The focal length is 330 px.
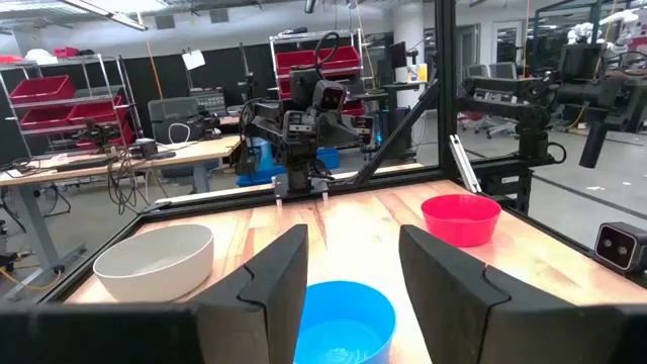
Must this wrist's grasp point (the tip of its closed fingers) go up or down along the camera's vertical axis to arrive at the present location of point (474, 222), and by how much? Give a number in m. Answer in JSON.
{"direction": "down", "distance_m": 0.036}

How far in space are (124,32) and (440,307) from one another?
535.5 cm

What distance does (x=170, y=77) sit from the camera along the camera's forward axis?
4.294m

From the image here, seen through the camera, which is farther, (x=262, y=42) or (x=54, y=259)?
(x=262, y=42)

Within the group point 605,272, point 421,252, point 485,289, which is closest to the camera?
point 485,289

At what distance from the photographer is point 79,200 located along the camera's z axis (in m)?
4.224

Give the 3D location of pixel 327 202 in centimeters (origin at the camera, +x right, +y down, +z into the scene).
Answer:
(0.2, 4.1, 76.3)

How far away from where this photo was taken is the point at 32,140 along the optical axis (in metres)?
4.075

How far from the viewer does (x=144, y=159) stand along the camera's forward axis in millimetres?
2343

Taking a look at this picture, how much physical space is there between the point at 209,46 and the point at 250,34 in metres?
0.564

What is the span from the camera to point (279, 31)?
450.6 cm

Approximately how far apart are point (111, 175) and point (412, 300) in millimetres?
2581

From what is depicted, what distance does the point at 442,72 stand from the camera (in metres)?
0.773

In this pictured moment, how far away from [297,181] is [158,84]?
4354 mm

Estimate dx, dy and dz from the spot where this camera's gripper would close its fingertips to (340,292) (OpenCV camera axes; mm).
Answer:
(5, 101, 255)

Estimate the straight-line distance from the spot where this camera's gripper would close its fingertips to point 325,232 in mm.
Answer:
505

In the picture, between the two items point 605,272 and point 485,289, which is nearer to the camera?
point 485,289

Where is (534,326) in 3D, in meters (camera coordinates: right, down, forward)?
(0.030, 0.021, 0.047)

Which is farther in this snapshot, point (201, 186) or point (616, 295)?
point (201, 186)

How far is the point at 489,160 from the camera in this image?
0.869 metres

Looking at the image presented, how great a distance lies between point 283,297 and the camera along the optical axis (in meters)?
0.072

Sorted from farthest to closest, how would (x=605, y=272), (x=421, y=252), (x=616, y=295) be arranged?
(x=605, y=272)
(x=616, y=295)
(x=421, y=252)

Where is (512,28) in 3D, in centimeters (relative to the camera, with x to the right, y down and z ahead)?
(267.9, -225.5, 467.3)

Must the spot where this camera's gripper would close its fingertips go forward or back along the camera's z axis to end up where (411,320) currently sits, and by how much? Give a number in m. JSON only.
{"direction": "forward", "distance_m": 0.256}

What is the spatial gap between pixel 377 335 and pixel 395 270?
5.46 inches

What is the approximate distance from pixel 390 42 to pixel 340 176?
14.342 feet

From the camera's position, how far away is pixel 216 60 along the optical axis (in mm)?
4253
